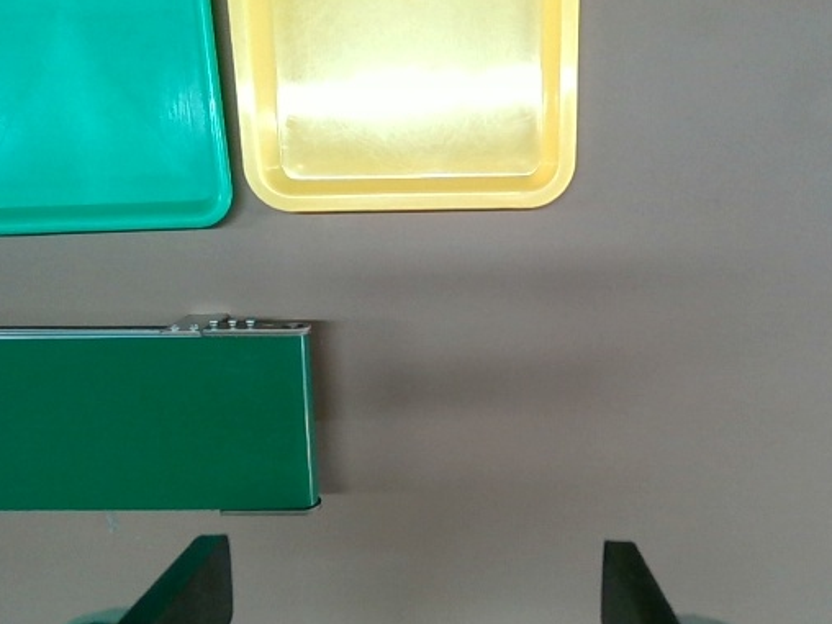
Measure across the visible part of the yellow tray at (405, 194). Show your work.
Physical size ≈ 26.6 cm
Opposite edges: (235, 71), (577, 71)
Apparent size = 577 − 235 = 342 px
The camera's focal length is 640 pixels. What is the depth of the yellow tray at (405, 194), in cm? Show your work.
Distance = focal length × physical size ÷ apparent size = 640 × 26.6 ÷ 342 = 49.8 cm
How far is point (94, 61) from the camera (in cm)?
50.5
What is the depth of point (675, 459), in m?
0.591
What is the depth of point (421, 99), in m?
0.515
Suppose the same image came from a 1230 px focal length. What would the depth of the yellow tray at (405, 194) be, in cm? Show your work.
Distance = focal length × physical size ÷ apparent size = 1230 × 26.6 ÷ 342 = 95.7 cm
